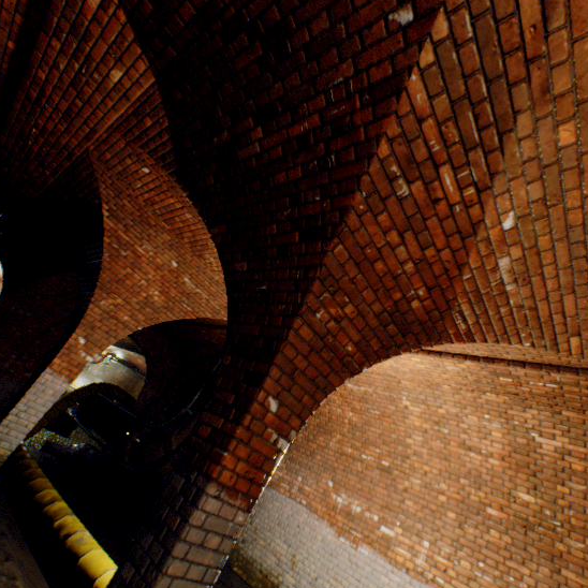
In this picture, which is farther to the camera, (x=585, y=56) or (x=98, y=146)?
(x=98, y=146)

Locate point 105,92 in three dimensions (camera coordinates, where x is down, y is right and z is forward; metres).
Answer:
(-1.92, -1.80, 3.36)

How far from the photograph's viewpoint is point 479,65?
1799 millimetres

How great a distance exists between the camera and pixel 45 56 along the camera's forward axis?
3.34 metres

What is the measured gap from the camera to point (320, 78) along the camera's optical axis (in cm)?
220

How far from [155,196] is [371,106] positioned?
3.59m

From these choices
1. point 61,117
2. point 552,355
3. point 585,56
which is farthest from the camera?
point 61,117

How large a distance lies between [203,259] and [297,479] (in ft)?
17.0

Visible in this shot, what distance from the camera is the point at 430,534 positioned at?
5.44 m

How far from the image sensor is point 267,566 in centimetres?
663

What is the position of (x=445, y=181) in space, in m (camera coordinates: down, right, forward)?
(-0.73, 0.99, 2.23)

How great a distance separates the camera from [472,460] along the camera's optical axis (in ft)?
17.4

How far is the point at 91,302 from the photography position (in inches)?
237

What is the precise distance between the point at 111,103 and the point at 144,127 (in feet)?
1.10

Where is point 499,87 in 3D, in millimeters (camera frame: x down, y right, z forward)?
(-1110, 1107, 1854)

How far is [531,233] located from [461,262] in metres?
0.49

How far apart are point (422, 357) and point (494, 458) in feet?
6.85

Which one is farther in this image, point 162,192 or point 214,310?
point 214,310

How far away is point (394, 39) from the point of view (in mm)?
1839

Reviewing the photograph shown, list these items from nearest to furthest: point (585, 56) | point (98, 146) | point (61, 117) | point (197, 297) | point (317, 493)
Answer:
point (585, 56) → point (61, 117) → point (98, 146) → point (197, 297) → point (317, 493)

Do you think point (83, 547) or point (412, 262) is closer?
point (412, 262)

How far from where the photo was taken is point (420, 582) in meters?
5.17

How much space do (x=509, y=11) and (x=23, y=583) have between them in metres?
6.50
